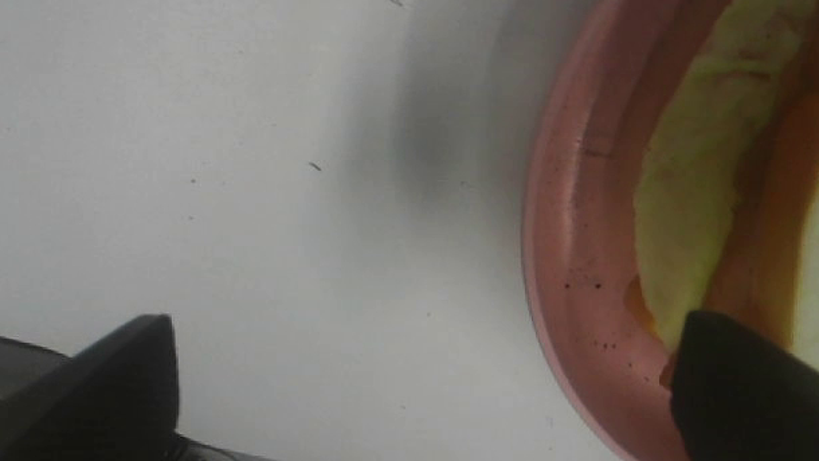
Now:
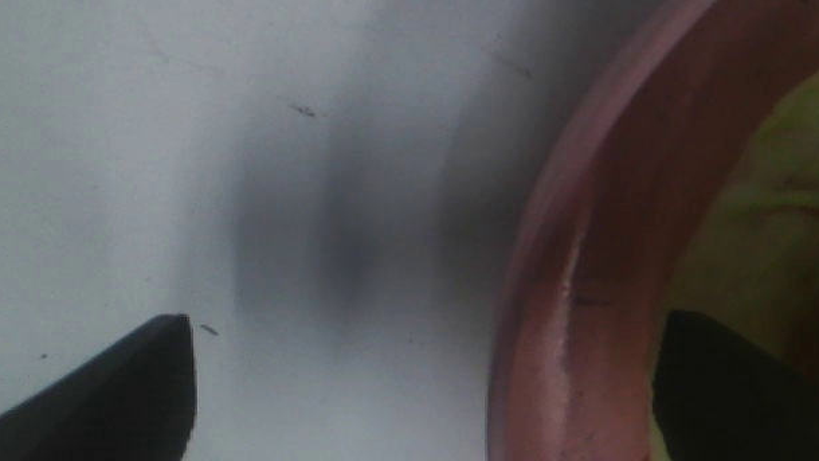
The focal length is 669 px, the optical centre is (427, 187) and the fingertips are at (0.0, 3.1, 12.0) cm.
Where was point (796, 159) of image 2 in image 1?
[746, 37]
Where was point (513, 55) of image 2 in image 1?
out of view
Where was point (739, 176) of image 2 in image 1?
[705, 51]
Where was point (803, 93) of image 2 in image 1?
out of view
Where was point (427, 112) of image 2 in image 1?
[484, 6]
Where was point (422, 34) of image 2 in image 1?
out of view
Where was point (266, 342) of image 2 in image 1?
[356, 179]
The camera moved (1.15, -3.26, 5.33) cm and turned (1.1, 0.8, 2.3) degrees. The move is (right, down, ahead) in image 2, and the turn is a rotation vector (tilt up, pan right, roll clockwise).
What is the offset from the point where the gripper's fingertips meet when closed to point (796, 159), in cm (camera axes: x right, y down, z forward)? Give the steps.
Match in image 1: (746, 37)
Lens distortion: small
Corrected for the turn = (746, 37) rotated by (-1.1, -0.8, -2.3) degrees = (727, 39)
Shift in y = 39 - 159 = -120 px
Pixels from centre = 39 - 187 = -148 px
Depth = (focal length * move down - pixels from centre * move ahead) / shift = (669 * (-3.26) - (-148) * 5.33) / (-120) = (-2180.94 - (-788.84)) / (-120) = -1392.1 / (-120) = 11.6 cm
Right of the camera = (x - centre x) * depth / focal length = (796 - 427) * 11.6 / 669 = 6.4 cm
Down from the camera = (y - centre y) * depth / focal length = (159 - 187) * 11.6 / 669 = -0.5 cm
Offset = (right, down, depth) - fingertips = (6.4, -0.5, 11.6) - (0.0, 3.1, 12.0) = (6.4, -3.6, -0.4) cm
Between the fingers? no
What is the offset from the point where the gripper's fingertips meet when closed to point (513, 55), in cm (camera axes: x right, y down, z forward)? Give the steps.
Match in image 1: out of view, so can't triangulate
Estimated depth ≈ 13.4 cm
Right of the camera = (x - centre x) * depth / focal length = (513 - 427) * 13.4 / 669 = 1.7 cm
Down from the camera = (y - centre y) * depth / focal length = (55 - 187) * 13.4 / 669 = -2.6 cm
Offset = (right, down, depth) - fingertips = (1.7, -2.6, 13.4) - (0.0, 3.1, 12.0) = (1.7, -5.7, 1.4) cm
Between the fingers? no
